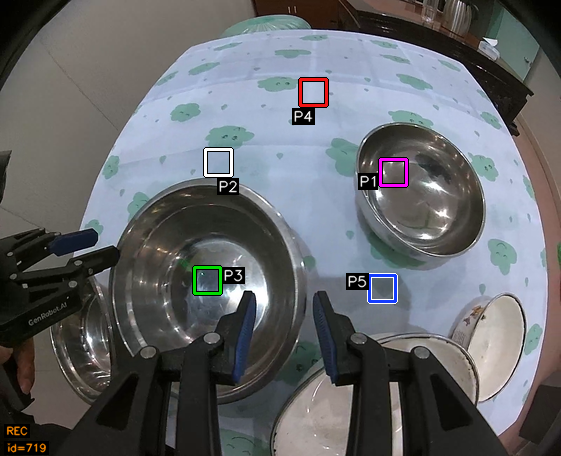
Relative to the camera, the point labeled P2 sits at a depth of 0.237m.
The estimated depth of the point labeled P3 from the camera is 0.199m.
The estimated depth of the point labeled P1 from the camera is 0.172m.
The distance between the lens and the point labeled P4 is 0.254m.
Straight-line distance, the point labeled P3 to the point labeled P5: 0.165m.
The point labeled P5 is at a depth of 0.179m.
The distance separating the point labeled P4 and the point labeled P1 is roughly 0.180m.
